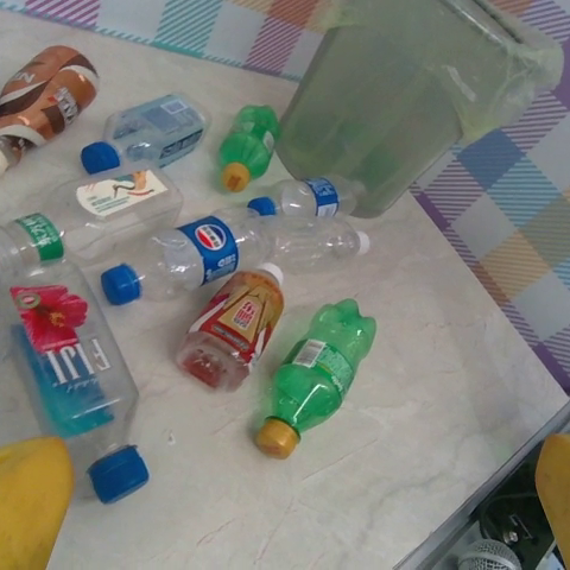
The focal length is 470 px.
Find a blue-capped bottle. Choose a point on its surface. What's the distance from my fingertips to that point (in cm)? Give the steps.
Where the fingertips would meet: at (303, 462), depth ≈ 9.3 cm
Blue-capped bottle: at (178, 260), depth ≈ 38.2 cm
Forward = object depth − fingertip depth = 38.2 − 9.3 = 28.9 cm
Right of the fingertips ≈ -10.0 cm
Down from the fingertips ≈ -5.6 cm
Distance = √(forward² + right² + down²) = √(28.9² + (-10.0)² + (-5.6)²) = 31.1 cm
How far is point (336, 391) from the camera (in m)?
0.380
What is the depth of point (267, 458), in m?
0.370
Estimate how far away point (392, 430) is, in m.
0.459
